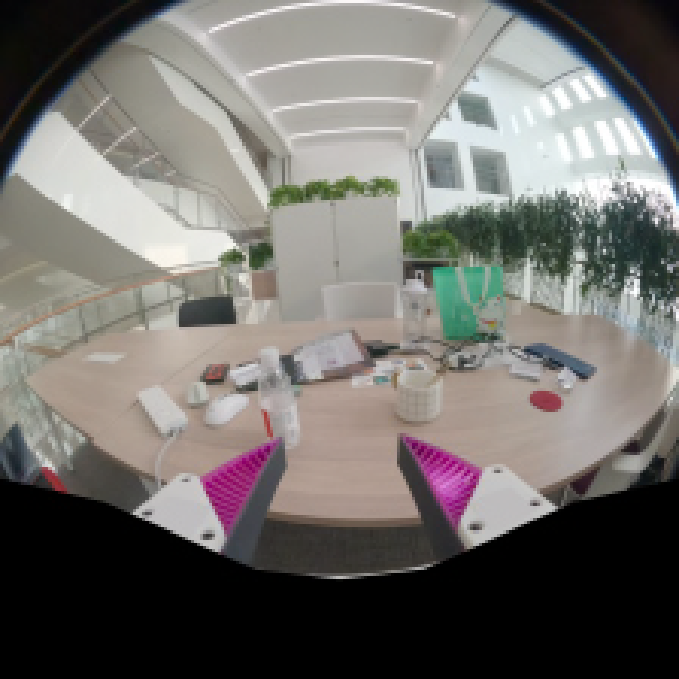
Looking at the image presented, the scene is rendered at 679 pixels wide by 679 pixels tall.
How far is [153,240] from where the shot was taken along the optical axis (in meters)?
3.04

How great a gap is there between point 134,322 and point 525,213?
233.81 inches

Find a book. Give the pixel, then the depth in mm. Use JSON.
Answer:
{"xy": [328, 359], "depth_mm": 759}

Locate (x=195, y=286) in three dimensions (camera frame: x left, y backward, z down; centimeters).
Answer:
(281.1, -449.8, -99.6)

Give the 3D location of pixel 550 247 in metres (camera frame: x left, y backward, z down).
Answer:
(-2.428, -2.188, -1.057)

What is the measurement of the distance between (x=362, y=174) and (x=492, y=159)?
161.43 inches

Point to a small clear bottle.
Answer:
(286, 392)

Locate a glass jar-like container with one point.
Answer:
(419, 389)

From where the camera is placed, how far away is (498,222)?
125.56 inches

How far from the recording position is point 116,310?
9.800 feet

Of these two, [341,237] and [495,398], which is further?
[341,237]

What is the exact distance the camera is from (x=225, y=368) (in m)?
0.77

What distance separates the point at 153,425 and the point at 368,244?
3002mm

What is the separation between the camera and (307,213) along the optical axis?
9.717 ft

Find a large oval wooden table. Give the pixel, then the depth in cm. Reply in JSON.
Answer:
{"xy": [334, 450], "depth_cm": 42.0}

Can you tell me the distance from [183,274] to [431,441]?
4639mm

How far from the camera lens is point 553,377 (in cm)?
53.9

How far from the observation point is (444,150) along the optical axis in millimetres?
5991

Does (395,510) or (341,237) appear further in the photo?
(341,237)

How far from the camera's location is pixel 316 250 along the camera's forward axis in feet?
10.18

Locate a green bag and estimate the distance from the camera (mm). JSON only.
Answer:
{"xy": [462, 301], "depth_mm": 831}

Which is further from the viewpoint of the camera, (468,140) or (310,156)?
(310,156)
